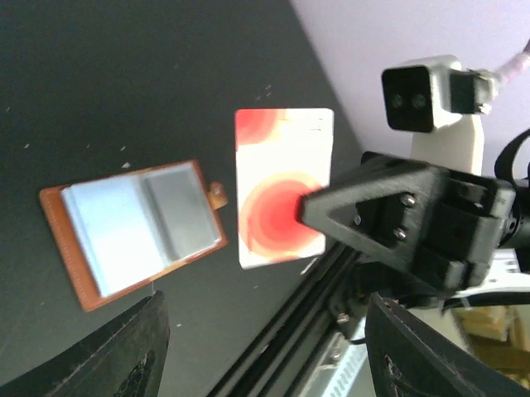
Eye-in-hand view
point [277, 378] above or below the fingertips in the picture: below
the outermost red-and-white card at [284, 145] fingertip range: 9.8 cm
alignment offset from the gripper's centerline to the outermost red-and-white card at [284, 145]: right 0.8 cm, up 2.4 cm
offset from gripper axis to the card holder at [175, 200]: left 9.5 cm, down 7.1 cm
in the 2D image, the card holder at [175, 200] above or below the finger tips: above
